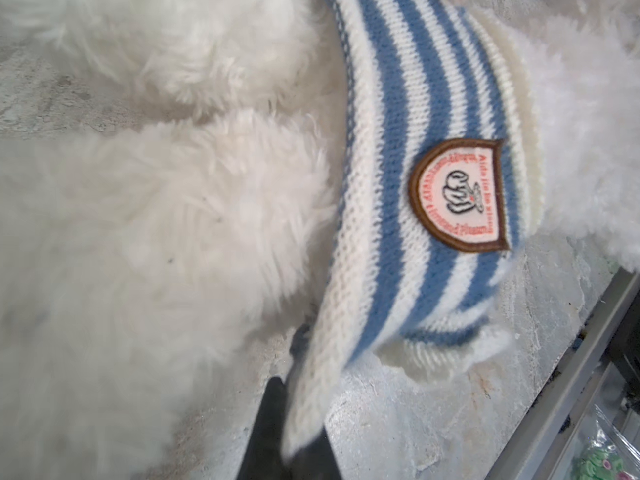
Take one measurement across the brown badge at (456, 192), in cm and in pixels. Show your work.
Physical span ≈ 3.1 cm
Edge pixels: (453, 139), (460, 250)
Span in the image = √((460 − 453)² + (250 − 139)²) = 111 px
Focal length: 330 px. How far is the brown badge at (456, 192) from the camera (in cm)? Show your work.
Depth = focal length × physical span / span in the image = 330 × 3.1 / 111 = 9.2 cm
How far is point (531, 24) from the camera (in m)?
0.142
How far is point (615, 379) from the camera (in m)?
0.266
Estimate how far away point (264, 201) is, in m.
0.090
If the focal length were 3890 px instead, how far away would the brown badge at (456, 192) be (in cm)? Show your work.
Depth = focal length × physical span / span in the image = 3890 × 3.1 / 111 = 108.6 cm
